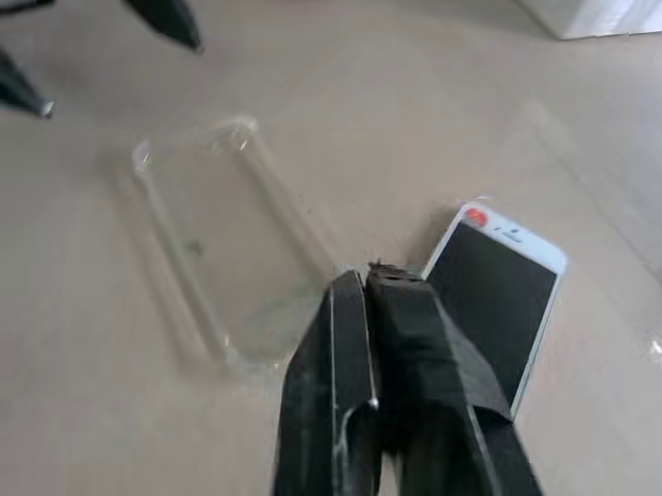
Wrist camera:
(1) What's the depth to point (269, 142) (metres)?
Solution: 0.217 m.
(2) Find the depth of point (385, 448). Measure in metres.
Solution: 0.064 m.
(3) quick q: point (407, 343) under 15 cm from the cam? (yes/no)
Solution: Yes.
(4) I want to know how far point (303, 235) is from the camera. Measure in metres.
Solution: 0.189 m.
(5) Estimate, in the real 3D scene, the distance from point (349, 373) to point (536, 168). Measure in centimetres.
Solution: 22.4 cm.
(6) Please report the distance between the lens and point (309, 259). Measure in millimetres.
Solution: 182 mm.
